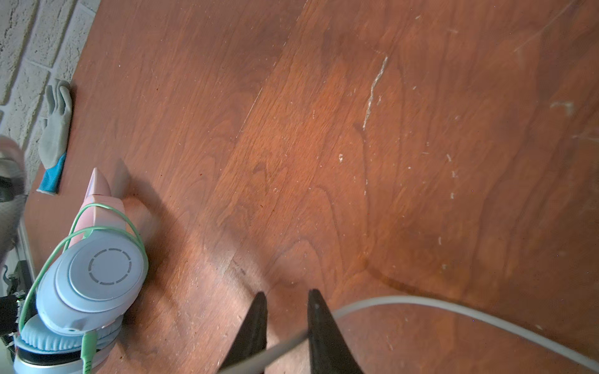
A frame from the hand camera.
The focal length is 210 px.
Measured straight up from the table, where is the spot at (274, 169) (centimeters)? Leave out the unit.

0

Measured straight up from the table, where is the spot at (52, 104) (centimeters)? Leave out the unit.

2

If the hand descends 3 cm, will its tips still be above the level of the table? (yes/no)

Yes

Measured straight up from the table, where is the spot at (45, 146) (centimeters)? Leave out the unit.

2

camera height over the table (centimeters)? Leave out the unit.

16

